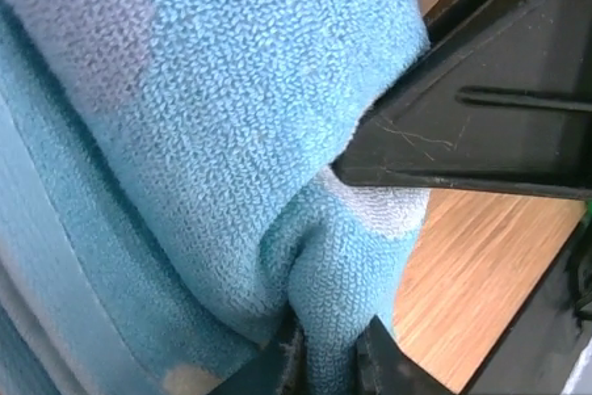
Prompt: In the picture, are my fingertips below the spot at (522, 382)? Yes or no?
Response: No.

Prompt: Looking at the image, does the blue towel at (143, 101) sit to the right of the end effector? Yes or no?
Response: No.

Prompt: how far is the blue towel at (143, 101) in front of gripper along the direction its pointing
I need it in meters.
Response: Something like 0.007 m.

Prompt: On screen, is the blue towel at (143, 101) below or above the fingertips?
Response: The blue towel at (143, 101) appears above the fingertips in the image.

